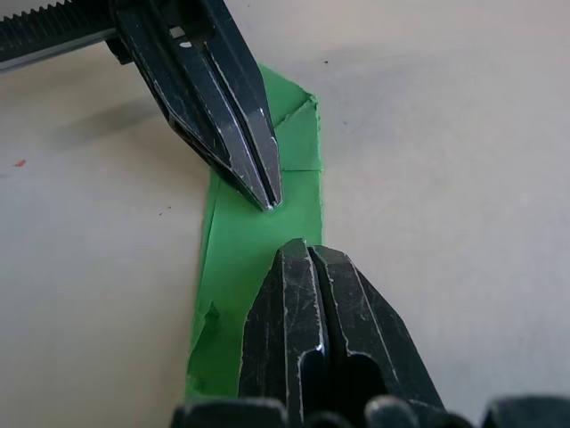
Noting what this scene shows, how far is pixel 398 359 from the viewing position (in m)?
0.059

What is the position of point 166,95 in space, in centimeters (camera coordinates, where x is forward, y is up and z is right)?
(10.1, 3.4, -3.5)

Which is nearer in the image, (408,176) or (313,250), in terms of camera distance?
(313,250)

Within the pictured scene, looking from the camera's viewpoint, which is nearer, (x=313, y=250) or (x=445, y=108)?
(x=313, y=250)

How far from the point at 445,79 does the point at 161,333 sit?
0.139 m

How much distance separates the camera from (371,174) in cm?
12.1

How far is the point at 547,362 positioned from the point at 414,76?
0.357 feet

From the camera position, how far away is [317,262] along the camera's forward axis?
81mm

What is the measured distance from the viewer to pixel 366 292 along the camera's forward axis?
0.071 m

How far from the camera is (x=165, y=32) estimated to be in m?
0.103

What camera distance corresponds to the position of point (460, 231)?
0.356 feet

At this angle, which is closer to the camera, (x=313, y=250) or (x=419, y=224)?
(x=313, y=250)

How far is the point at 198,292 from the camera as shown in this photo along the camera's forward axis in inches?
3.99

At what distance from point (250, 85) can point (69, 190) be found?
76 mm

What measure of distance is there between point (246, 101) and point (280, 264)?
0.188 feet

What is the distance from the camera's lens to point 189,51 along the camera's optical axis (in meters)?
0.104

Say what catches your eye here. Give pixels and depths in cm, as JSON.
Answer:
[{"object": "green strip", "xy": [235, 242], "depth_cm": 11.1}]

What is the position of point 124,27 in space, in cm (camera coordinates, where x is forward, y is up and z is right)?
(10.2, 5.5, -4.8)
